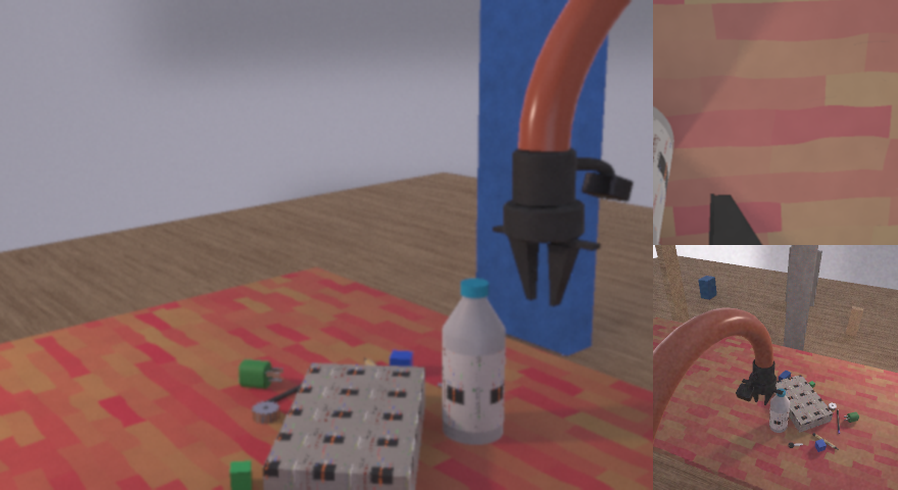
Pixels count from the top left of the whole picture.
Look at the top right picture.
1. point (870, 178) or point (660, 172) nearer to camera
Answer in a sentence.
Point (660, 172) is closer to the camera.
2. What distance separates point (811, 217) from the camera? Answer in a sentence.
That's 32.9 cm.
3. Checking: how far is point (821, 47) from my camera right now? Tell me briefly.
26.8 cm, roughly.
